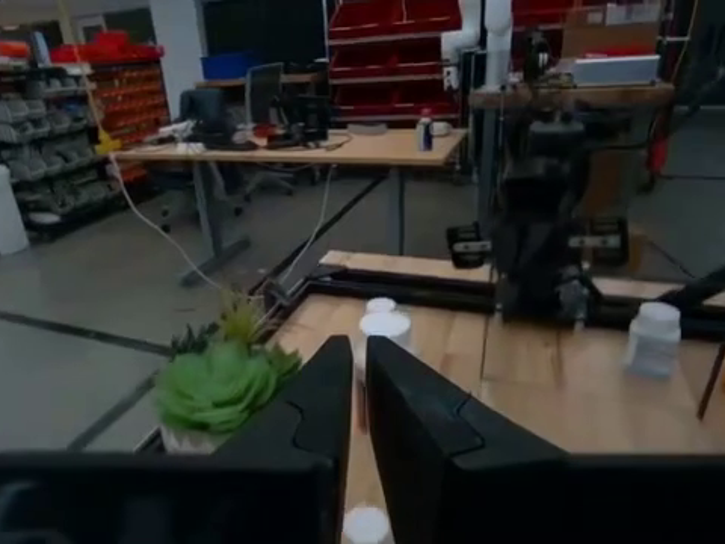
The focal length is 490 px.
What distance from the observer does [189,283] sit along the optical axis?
2.886 meters

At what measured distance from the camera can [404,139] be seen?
8.350ft

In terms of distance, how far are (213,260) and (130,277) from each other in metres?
0.531

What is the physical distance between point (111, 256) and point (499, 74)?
272.1cm

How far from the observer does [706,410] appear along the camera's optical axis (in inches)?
22.17

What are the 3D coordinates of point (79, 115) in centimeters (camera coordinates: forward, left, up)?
(383.2, 233.4, 129.1)

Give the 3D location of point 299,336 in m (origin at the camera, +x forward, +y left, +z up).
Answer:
(0.726, 0.095, -0.096)

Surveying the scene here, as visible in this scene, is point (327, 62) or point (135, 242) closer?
point (135, 242)

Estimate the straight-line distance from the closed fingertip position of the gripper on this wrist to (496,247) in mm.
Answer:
478

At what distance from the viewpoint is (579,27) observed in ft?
9.484

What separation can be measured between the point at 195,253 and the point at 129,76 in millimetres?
2168

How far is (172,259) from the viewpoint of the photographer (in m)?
3.238

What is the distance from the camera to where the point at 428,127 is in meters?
2.303

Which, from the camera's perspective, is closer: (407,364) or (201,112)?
(407,364)

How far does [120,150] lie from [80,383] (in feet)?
4.714

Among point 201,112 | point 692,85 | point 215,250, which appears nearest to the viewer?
point 215,250

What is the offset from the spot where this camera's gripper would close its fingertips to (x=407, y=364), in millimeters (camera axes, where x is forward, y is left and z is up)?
(-21, -7, 4)

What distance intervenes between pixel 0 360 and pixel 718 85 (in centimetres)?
652.9

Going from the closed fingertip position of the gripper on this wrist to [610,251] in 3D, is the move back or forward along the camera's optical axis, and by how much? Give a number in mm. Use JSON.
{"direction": "forward", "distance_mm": 405}

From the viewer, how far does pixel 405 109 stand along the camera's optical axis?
4.567 metres

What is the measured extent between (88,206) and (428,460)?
4.514 m

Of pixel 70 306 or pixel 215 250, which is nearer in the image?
pixel 70 306

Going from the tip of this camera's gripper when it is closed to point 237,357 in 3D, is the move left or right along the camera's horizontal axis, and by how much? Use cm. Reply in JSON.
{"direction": "left", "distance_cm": 10.4}

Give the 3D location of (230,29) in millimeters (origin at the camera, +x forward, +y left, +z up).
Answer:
(4873, 1348, 2466)

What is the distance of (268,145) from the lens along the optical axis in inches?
100.79

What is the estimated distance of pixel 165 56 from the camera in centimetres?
473.5

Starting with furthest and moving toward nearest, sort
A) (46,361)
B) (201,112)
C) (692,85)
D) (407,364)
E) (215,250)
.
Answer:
(692,85), (201,112), (215,250), (46,361), (407,364)
